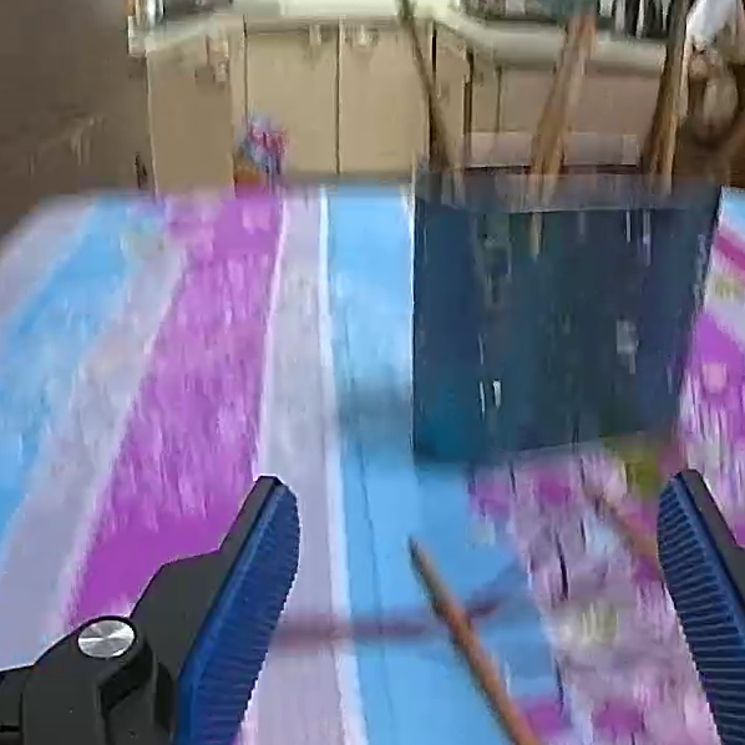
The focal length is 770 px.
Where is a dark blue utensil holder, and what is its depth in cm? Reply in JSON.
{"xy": [556, 310], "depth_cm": 33.7}
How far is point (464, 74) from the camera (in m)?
2.166
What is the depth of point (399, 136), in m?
3.204
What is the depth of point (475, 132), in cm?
201.1
